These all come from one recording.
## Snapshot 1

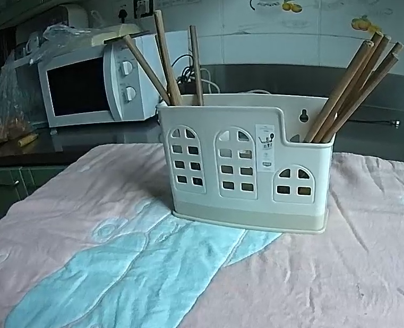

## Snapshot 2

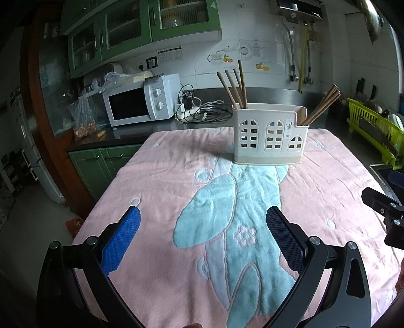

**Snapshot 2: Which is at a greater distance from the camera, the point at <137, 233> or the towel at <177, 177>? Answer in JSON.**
{"answer": "towel at <177, 177>"}

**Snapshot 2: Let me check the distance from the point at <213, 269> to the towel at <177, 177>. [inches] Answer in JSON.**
{"answer_in": 9.3}

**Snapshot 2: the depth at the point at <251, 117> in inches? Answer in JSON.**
{"answer_in": 12.6}

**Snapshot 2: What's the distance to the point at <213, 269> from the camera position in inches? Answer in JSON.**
{"answer_in": 7.3}

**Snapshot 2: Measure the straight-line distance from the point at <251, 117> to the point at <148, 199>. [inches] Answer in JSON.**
{"answer_in": 11.2}

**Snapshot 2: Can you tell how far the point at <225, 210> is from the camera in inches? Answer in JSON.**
{"answer_in": 10.8}

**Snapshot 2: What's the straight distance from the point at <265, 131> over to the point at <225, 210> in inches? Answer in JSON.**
{"answer_in": 7.7}

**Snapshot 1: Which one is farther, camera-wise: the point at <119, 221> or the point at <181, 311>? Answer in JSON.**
{"answer": "point at <119, 221>"}

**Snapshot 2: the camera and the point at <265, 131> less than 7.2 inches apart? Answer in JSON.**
{"answer": false}

